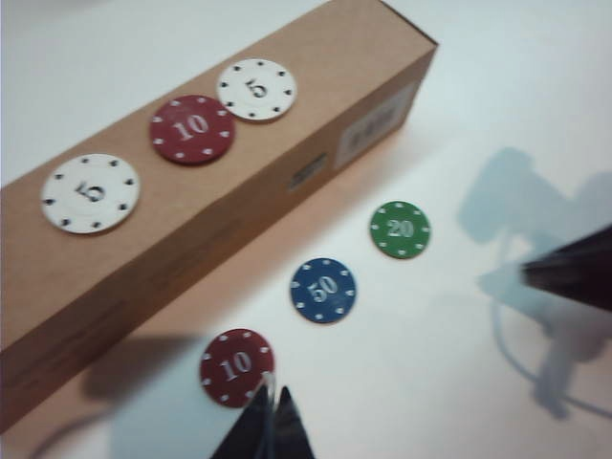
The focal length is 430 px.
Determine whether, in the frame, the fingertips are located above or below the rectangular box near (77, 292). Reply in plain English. In the frame, the fingertips are below the rectangular box near (77, 292).
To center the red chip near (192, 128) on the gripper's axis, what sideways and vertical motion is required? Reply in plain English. Roughly 5 cm left and 2 cm up.
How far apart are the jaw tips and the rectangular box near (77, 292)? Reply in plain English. Something like 11 cm.
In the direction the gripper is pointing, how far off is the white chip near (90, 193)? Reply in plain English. 10 cm ahead.
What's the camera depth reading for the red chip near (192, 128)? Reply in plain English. About 20 cm from the camera.
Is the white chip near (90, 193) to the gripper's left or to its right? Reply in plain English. Left!
